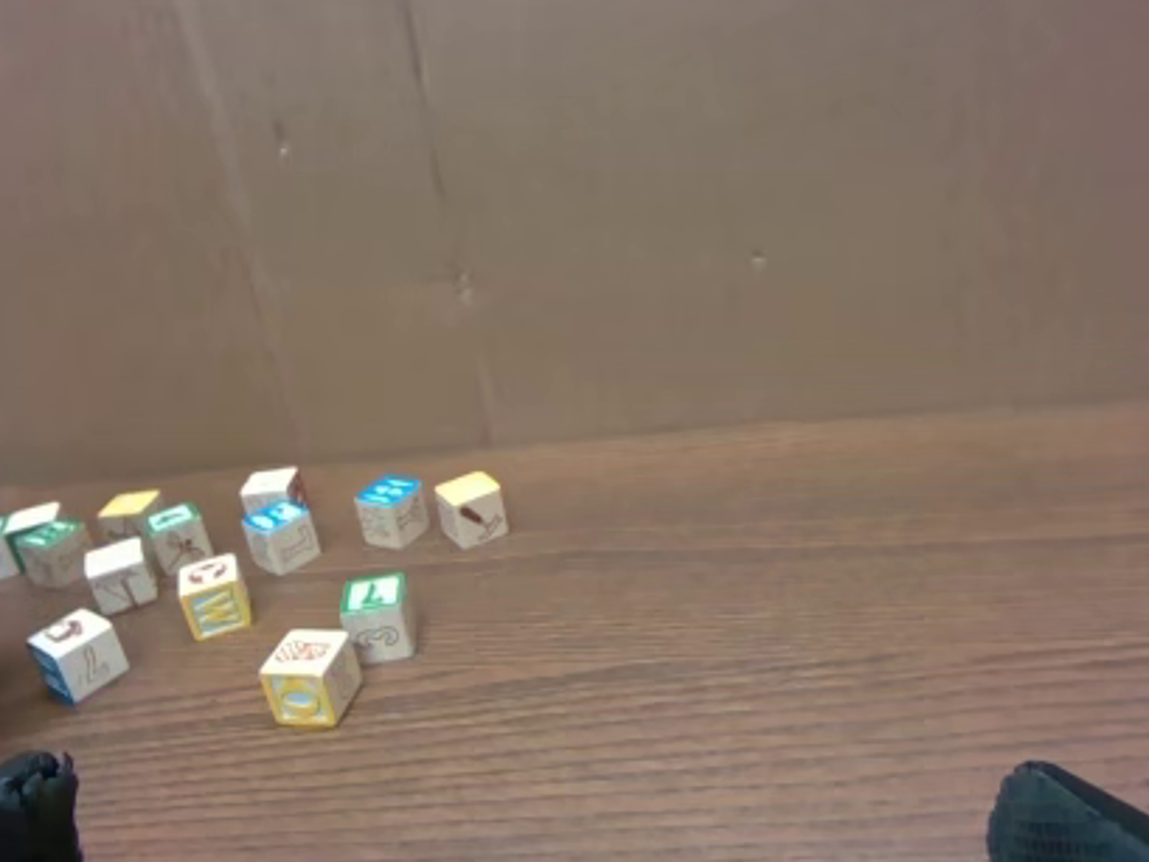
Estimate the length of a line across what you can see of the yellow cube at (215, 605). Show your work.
Real size ≈ 4.1 cm
Edges: (202, 560), (224, 633)
Apparent size = √((224 − 202)² + (633 − 560)²) = 76 px
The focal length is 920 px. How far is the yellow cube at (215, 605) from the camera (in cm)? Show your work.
Distance from the camera = focal length × real size ÷ apparent size = 920 × 4.1 ÷ 76 = 49.6 cm
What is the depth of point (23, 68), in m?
0.59
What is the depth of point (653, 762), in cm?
35.3
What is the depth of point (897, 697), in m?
0.37
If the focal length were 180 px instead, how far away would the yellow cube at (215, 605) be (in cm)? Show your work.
Distance from the camera = focal length × real size ÷ apparent size = 180 × 4.1 ÷ 76 = 9.7 cm
